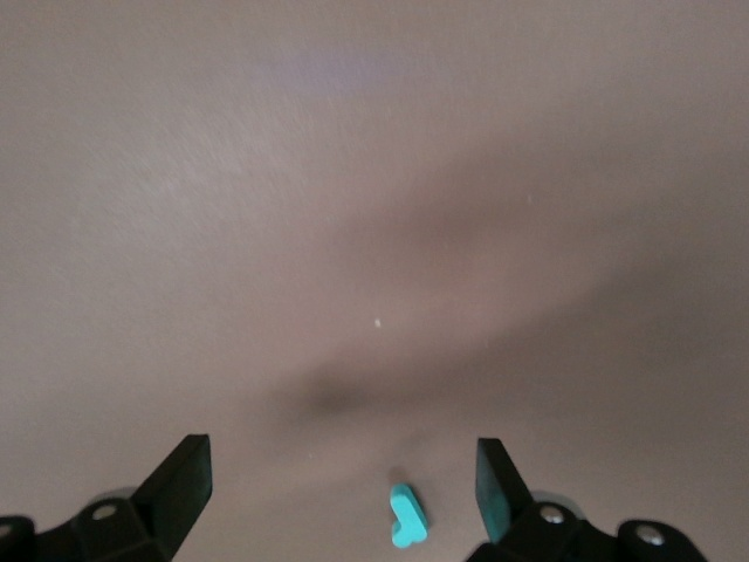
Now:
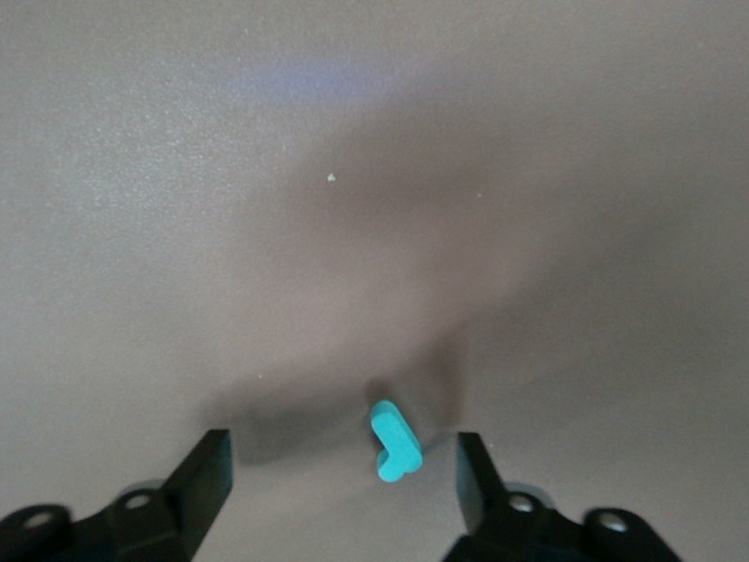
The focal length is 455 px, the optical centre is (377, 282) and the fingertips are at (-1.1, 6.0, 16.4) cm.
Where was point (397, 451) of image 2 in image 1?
[408, 524]
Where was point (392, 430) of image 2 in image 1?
[406, 508]
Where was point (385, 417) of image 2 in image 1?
[401, 498]
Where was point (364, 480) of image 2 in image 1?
[380, 542]
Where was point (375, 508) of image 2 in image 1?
out of view
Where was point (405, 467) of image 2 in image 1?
[413, 537]
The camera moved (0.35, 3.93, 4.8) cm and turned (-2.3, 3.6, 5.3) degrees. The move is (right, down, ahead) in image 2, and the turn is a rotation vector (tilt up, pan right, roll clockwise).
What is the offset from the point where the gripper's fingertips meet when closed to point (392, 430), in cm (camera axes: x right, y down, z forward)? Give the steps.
In image 1: (406, 508)
Lens distortion: small
Corrected for the turn = (406, 508) rotated by (2.3, -3.6, -5.3) degrees = (397, 483)
Parallax in y = 483 - 430 = 53 px
Pixels from centre = 483 - 282 = 201 px
Depth = (focal length * move down - pixels from centre * move ahead) / parallax = (455 * 3.93 - 201 * 4.8) / 53 = (1788.15 - 964.8) / 53 = 823.35 / 53 = 15.5 cm
Right of the camera = (x - centre x) * depth / focal length = (392 - 377) * 15.5 / 455 = 0.5 cm
Down from the camera = (y - centre y) * depth / focal length = (430 - 282) * 15.5 / 455 = 5.0 cm
Offset = (right, down, depth) - fingertips = (0.5, 5.0, 15.5) - (-1.1, 6.0, 16.4) = (1.6, -1.0, -0.9) cm
Is that point where the fingertips would close? yes
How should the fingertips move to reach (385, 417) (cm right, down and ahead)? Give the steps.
In image 1: (401, 498)
Lens distortion: small
Corrected for the turn = (401, 498) rotated by (2.3, -3.6, -5.3) degrees = (391, 474)
Parallax in y = 474 - 417 = 57 px
Pixels from centre = 474 - 282 = 192 px
Depth = (focal length * move down - pixels from centre * move ahead) / parallax = (455 * 3.93 - 192 * 4.8) / 57 = (1788.15 - 921.6) / 57 = 866.55 / 57 = 15.2 cm
Right of the camera = (x - centre x) * depth / focal length = (385 - 377) * 15.2 / 455 = 0.3 cm
Down from the camera = (y - centre y) * depth / focal length = (417 - 282) * 15.2 / 455 = 4.5 cm
Offset = (right, down, depth) - fingertips = (0.3, 4.5, 15.2) - (-1.1, 6.0, 16.4) = (1.4, -1.5, -1.2) cm
Is that point where the fingertips would close? maybe
